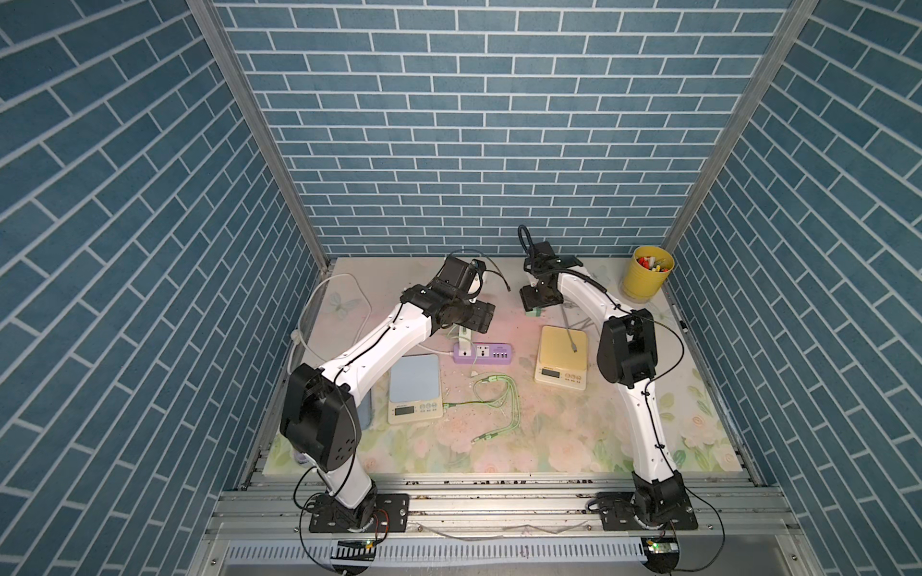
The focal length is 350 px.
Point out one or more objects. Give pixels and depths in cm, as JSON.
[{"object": "blue electronic scale", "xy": [413, 397], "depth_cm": 89.5}, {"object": "green charging cable", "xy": [509, 385], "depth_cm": 93.2}, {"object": "purple power strip", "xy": [481, 353], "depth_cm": 97.3}, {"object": "yellow pen cup", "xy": [649, 269], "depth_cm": 101.2}, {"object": "yellow electronic scale", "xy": [559, 366], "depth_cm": 96.2}, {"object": "aluminium rail frame", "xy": [458, 524], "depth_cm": 74.3}]
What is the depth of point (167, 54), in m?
0.638
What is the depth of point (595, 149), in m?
0.955
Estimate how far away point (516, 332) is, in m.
1.064
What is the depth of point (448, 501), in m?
0.779
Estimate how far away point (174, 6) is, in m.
0.694
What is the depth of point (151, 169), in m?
0.611
